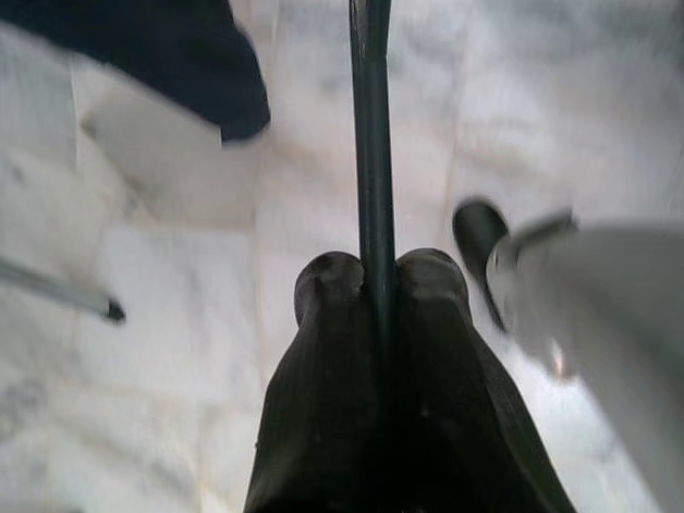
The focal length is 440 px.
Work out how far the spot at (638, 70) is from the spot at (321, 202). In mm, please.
About 433 millimetres
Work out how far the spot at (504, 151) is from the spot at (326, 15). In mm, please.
About 307 millimetres
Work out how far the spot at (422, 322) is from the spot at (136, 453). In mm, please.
About 870 millimetres
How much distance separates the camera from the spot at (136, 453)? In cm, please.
About 77.5 centimetres
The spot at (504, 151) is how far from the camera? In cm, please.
About 57.5 centimetres
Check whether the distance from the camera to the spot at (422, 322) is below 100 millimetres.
Yes
